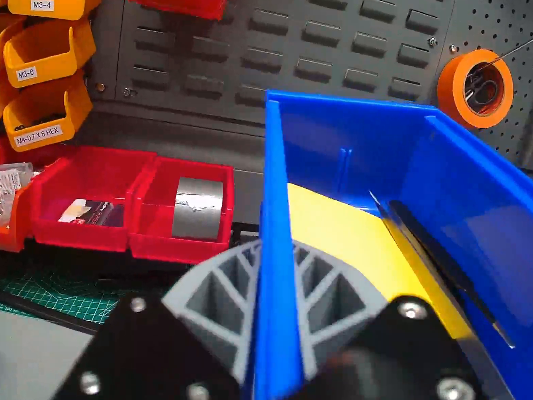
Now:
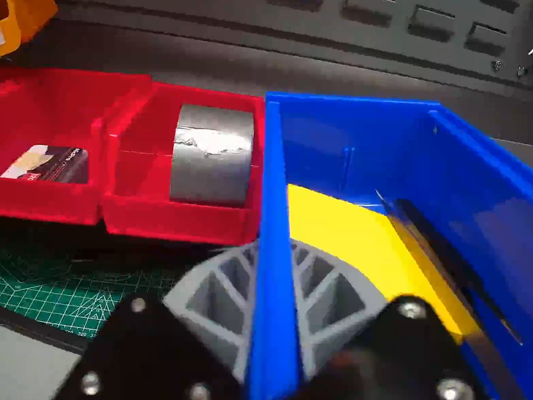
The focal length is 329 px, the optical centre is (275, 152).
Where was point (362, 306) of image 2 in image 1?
on the gripper
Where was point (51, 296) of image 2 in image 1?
[84, 303]
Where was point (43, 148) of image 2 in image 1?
[83, 202]
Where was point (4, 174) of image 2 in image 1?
[60, 219]
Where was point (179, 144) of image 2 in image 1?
[177, 203]
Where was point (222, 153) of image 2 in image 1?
[203, 209]
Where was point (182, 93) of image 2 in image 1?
[178, 164]
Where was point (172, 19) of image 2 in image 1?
[172, 113]
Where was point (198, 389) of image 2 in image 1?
on the gripper
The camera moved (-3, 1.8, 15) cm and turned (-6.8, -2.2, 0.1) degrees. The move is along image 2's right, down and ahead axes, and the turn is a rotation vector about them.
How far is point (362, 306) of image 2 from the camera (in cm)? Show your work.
Same point in image 1: it moves with the camera, so can't triangulate
Depth: about 8.1 cm
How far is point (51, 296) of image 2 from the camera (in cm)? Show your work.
Same point in image 1: (84, 303)
Lens distortion: too large to triangulate
Depth: about 24.9 cm
